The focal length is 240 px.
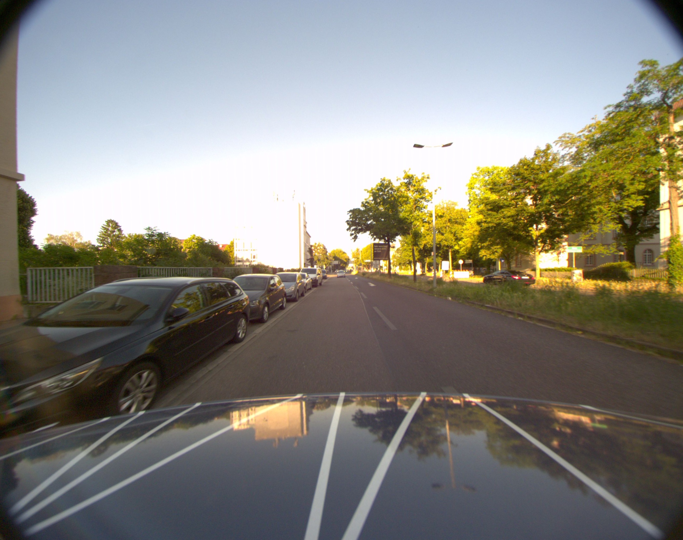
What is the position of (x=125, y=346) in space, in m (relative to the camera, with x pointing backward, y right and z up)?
(-2.60, -2.36, -0.80)

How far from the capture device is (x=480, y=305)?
8.80 m

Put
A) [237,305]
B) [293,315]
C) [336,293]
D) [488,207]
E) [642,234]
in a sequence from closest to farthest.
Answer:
[237,305] → [293,315] → [336,293] → [488,207] → [642,234]

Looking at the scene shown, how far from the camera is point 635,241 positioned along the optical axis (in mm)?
29122

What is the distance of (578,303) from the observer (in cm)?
722

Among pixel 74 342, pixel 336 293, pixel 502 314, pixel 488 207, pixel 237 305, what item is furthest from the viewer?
pixel 488 207

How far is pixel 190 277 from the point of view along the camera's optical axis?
11.7m

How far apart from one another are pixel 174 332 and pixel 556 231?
1104 inches

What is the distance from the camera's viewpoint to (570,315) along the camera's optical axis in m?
6.04

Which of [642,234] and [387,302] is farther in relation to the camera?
[642,234]

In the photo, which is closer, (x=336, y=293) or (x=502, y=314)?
(x=502, y=314)

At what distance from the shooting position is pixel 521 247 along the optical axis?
30.7m

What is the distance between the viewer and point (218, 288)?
15.8 ft

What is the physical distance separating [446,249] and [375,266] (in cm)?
1672

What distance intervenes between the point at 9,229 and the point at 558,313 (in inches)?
624

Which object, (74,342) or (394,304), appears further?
(394,304)

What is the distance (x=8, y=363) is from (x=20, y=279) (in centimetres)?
853

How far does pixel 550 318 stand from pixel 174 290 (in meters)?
8.41

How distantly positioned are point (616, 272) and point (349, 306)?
79.8ft

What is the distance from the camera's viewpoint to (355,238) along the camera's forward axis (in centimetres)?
3070

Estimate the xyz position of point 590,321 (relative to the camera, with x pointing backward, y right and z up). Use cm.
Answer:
(-525, 541, -106)

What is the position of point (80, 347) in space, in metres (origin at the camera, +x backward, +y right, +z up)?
(-2.55, -2.79, -0.80)

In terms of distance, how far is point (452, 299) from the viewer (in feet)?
35.0
